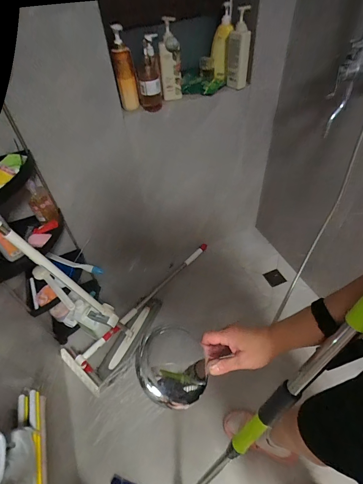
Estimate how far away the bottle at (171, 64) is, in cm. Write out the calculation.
Edge pixels: (167, 15), (172, 100)
Real span: about 30.2 cm
Span in pixels = sqrt((172 - 167)^2 + (100 - 15)^2) = 85 px
Focal length: about 270 px
Distance = focal length * real span / span in pixels = 270 * 30.2 / 85 = 95.9 cm
